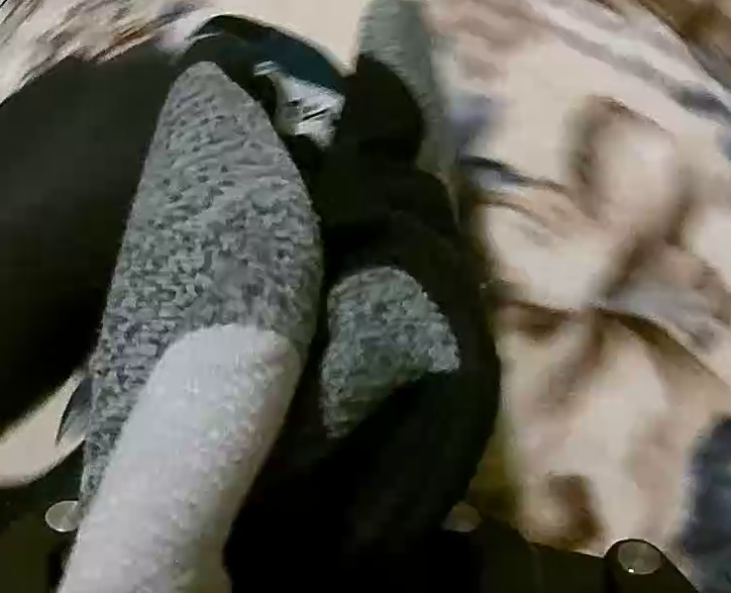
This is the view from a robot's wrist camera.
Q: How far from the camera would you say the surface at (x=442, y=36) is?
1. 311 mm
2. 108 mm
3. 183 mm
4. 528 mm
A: 1. 311 mm
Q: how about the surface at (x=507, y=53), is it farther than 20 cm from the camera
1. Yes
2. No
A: 1. Yes
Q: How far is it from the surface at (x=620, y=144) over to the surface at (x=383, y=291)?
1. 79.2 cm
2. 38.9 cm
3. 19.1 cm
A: 3. 19.1 cm
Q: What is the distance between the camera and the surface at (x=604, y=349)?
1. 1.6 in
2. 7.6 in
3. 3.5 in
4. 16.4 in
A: 2. 7.6 in
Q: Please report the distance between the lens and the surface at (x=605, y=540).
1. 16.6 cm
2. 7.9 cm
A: 1. 16.6 cm
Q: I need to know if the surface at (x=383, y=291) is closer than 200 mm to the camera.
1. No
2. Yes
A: 2. Yes
